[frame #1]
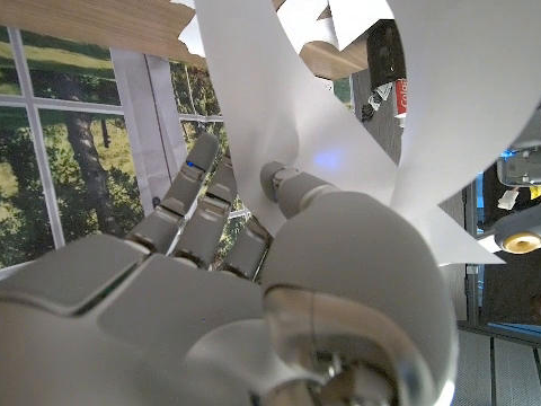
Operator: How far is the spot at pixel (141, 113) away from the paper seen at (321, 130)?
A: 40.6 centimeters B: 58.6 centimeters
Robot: A
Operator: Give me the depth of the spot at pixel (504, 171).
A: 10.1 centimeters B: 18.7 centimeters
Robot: B
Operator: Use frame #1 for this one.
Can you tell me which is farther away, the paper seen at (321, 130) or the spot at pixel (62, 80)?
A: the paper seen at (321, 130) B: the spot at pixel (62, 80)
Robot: B
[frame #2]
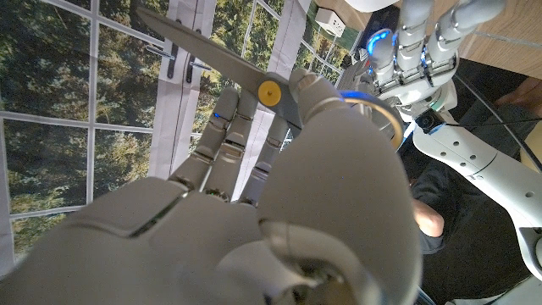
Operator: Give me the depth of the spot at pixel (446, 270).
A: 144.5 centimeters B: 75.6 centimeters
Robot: A
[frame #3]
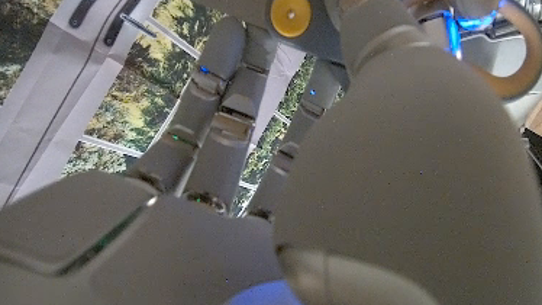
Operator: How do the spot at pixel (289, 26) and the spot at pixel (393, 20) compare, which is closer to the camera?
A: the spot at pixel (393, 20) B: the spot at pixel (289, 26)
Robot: A
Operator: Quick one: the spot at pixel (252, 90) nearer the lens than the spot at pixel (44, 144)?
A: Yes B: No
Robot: A
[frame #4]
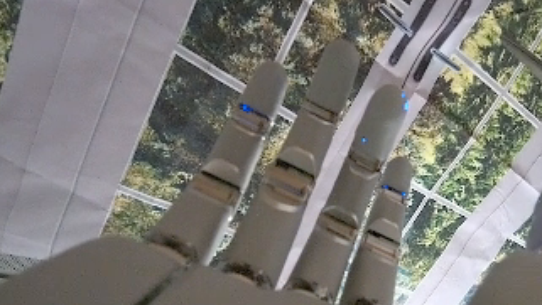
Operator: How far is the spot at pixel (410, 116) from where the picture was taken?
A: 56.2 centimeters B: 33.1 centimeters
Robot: A
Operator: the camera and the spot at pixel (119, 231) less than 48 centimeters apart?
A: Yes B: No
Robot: B
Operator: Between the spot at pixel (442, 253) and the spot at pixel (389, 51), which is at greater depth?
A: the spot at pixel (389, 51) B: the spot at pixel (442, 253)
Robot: B
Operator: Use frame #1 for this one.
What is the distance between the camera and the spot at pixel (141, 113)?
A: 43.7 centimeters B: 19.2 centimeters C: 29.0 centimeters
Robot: A
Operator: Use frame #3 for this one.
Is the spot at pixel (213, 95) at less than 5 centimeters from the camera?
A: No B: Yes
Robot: A
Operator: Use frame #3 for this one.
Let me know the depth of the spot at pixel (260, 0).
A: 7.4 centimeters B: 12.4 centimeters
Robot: B
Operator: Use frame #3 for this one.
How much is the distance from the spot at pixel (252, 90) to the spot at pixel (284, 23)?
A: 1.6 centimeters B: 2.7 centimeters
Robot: B
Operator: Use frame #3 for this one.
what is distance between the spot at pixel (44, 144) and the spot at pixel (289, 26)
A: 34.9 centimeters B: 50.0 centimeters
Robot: B
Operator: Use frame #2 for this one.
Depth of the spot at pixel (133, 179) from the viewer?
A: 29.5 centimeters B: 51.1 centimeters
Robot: B
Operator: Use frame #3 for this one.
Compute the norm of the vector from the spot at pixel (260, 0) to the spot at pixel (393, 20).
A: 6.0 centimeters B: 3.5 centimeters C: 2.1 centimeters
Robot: A
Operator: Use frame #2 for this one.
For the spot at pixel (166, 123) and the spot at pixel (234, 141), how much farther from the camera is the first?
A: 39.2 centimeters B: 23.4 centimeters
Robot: A
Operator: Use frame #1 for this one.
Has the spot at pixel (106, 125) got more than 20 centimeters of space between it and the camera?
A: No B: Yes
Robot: B
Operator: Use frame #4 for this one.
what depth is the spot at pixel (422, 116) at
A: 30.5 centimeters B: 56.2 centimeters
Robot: B
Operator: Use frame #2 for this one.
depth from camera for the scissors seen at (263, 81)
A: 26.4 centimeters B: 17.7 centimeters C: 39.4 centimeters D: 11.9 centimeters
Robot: D
